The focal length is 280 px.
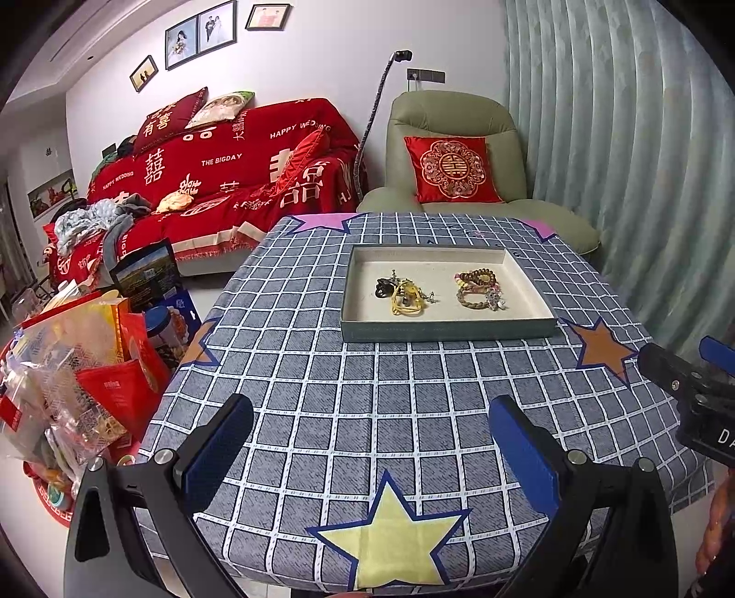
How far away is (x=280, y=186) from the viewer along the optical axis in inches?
47.38

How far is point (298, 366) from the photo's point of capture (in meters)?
0.323

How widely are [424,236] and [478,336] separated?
328 millimetres

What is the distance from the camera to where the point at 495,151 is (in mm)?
1201

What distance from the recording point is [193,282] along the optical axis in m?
1.421

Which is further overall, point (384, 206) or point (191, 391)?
point (384, 206)

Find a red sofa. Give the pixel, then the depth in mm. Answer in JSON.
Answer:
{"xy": [220, 184], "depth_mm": 1495}

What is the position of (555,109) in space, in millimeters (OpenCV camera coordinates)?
(923, -1023, 905)

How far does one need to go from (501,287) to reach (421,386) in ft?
0.814

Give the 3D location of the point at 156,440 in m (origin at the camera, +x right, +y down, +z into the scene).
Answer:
(-0.238, 0.139, 0.224)

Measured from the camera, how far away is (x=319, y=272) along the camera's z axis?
48.6cm

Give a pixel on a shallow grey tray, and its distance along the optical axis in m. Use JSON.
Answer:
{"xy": [448, 330], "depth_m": 0.333}

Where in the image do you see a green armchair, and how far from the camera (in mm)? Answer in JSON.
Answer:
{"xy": [448, 115], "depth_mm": 1188}

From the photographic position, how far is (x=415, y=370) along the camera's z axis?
0.315 m

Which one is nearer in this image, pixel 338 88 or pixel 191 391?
pixel 191 391

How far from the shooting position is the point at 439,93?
117.2 centimetres

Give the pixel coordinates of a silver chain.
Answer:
[430,298]

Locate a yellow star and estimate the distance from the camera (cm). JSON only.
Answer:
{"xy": [390, 538], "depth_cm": 17.4}

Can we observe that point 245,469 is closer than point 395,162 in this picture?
Yes

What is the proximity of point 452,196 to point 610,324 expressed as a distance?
37.74 inches

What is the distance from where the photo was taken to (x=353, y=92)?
1439 millimetres

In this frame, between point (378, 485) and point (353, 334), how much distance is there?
0.180m
